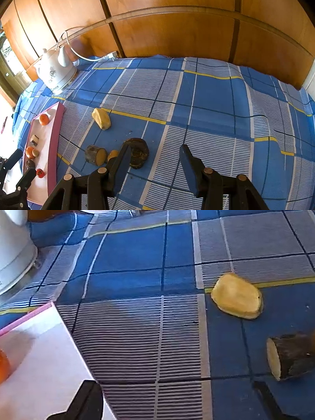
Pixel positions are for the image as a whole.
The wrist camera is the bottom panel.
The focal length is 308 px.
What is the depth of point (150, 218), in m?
0.46
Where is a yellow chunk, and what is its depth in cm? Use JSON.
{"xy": [236, 296], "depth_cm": 27.6}
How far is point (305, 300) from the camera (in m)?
0.29
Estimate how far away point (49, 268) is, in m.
0.42
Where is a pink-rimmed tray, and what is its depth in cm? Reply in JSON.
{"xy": [44, 374], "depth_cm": 26.9}
